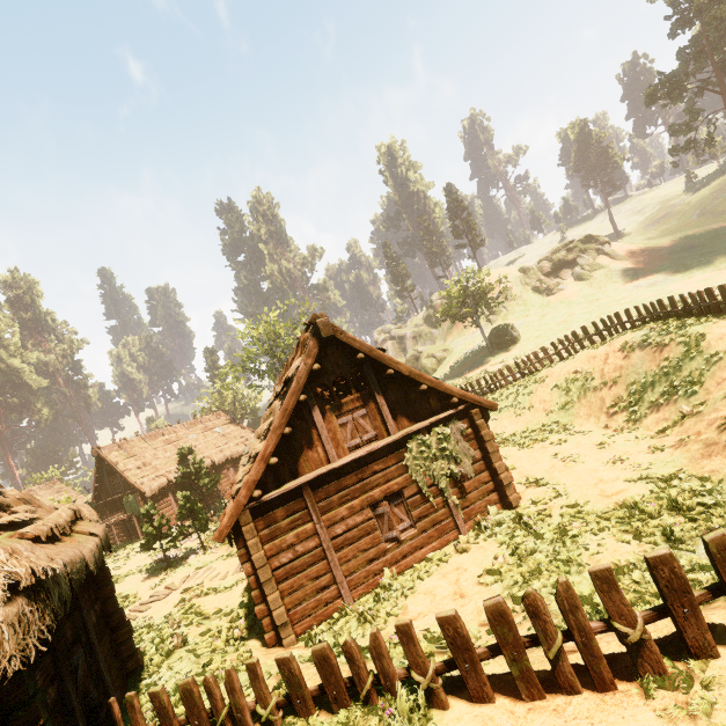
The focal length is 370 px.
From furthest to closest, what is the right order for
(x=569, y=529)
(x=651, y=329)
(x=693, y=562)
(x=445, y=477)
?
(x=651, y=329) → (x=445, y=477) → (x=569, y=529) → (x=693, y=562)

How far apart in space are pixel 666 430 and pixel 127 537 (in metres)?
35.8

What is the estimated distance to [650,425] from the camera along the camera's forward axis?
13937 mm

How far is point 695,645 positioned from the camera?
4005 mm

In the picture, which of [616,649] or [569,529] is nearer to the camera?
[616,649]

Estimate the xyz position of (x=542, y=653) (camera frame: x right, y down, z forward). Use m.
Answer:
(2.58, 4.18, 5.30)

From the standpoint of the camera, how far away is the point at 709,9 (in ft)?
122

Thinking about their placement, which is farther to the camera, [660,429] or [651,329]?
[651,329]

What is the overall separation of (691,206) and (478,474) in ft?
258

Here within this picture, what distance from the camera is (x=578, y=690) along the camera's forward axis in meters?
4.24

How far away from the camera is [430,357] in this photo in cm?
5496

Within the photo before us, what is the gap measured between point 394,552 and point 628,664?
710 cm

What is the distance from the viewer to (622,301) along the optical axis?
123 ft

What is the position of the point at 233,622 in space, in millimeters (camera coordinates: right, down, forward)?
(-3967, 7946, 11311)

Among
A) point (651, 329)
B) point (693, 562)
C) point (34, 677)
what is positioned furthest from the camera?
point (651, 329)

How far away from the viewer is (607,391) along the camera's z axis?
55.8ft

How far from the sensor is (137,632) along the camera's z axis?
12709mm

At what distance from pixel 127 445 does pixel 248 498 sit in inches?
1081

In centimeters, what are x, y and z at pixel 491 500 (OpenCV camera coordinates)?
(419, 449, 1203)

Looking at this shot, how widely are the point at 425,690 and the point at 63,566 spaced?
5536mm

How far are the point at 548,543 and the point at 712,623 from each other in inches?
202

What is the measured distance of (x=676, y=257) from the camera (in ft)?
143
